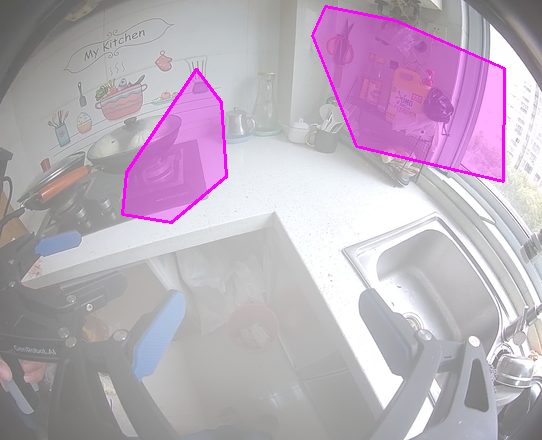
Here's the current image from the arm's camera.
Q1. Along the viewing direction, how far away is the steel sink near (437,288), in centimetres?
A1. Roughly 48.3 cm.

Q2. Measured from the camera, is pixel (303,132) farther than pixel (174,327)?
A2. Yep.

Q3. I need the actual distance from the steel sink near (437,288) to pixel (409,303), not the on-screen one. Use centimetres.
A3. Roughly 13.2 cm.

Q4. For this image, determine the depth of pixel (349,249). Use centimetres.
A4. Roughly 38.9 cm.

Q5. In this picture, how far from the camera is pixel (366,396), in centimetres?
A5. Roughly 21.9 cm.

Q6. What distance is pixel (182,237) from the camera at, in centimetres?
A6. Roughly 41.6 cm.

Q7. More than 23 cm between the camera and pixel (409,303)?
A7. Yep.

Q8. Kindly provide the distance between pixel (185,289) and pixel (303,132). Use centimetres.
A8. Roughly 78.2 cm.

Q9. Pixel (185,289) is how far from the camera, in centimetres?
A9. Roughly 79.7 cm.

